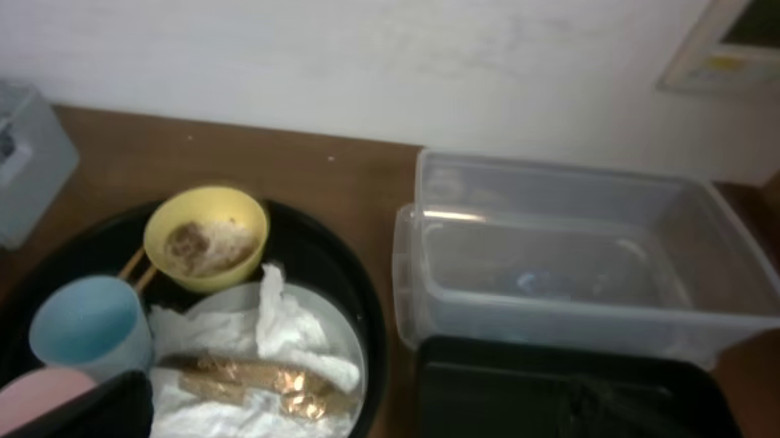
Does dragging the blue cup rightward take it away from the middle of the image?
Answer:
No
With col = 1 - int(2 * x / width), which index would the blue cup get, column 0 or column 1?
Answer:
Column 1
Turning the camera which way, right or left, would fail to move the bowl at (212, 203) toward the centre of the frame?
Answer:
Right
